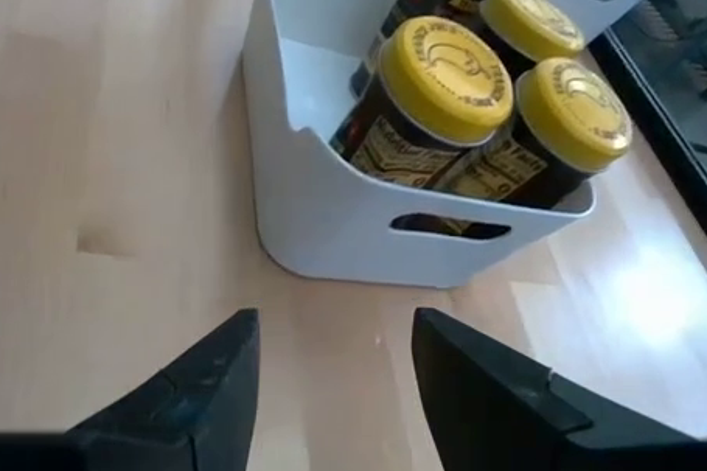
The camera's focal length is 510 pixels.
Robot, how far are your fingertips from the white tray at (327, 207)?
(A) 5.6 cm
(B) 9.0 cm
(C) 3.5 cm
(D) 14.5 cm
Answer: (B) 9.0 cm
